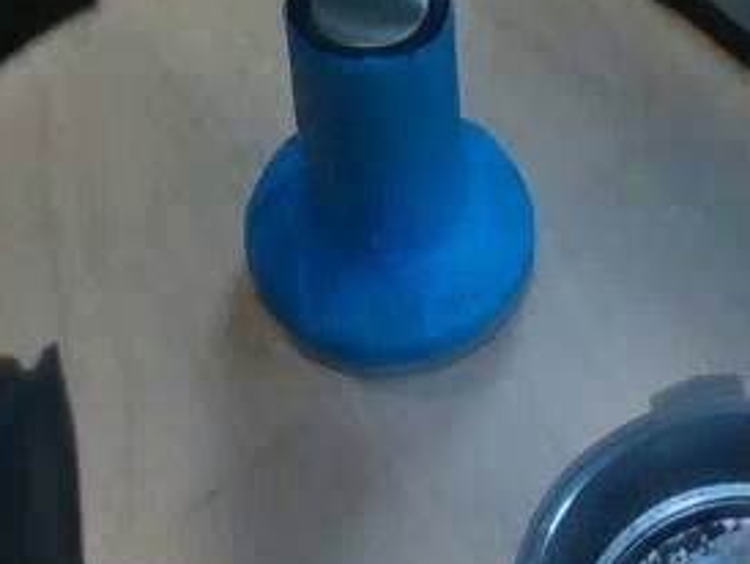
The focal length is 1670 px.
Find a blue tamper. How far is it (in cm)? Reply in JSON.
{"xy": [387, 220], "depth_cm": 26.8}
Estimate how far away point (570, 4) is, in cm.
33.7
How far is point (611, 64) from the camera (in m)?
0.327
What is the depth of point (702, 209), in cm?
30.5
